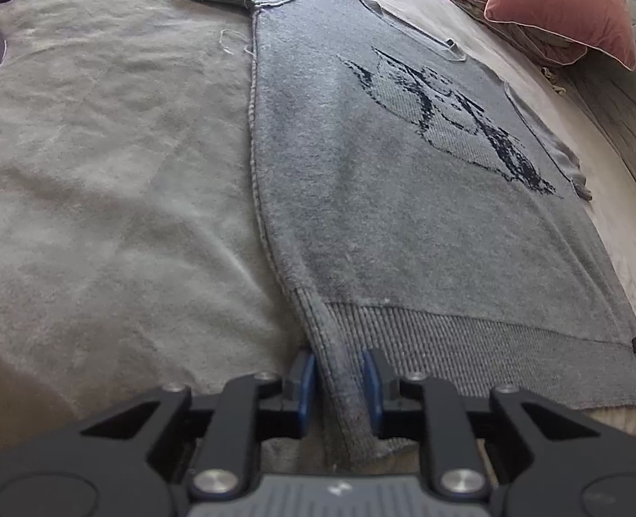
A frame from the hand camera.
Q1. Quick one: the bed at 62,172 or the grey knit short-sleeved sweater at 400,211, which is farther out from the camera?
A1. The grey knit short-sleeved sweater.

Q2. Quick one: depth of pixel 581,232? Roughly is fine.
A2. Roughly 16 inches.

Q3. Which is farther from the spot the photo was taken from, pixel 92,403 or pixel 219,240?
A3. Pixel 219,240.

